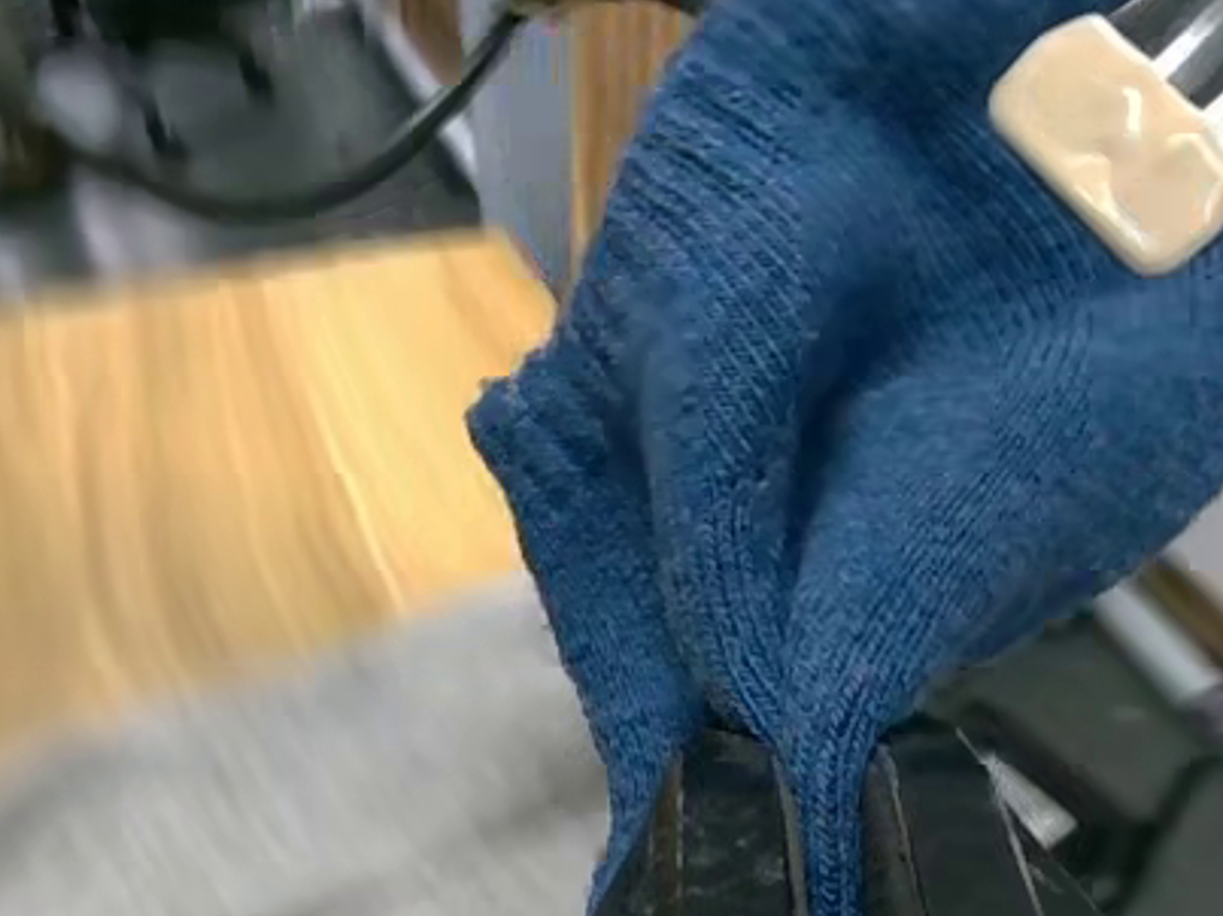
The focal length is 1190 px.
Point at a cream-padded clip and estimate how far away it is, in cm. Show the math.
Location: (1139, 162)
Edge pixels: (1029, 47), (1212, 237)
Size in pixels = √((1212 − 1029)² + (237 − 47)²) = 264 px
Physical size ≈ 2.4 cm
Depth = focal length × physical size ÷ size in pixels = 1190 × 2.4 ÷ 264 = 10.8 cm
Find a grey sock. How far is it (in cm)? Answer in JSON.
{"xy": [377, 777], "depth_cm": 29.6}
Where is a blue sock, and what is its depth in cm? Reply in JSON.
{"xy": [848, 420], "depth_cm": 10.6}
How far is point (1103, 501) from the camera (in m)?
0.10
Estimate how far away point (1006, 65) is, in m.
0.11
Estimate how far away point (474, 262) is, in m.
0.52
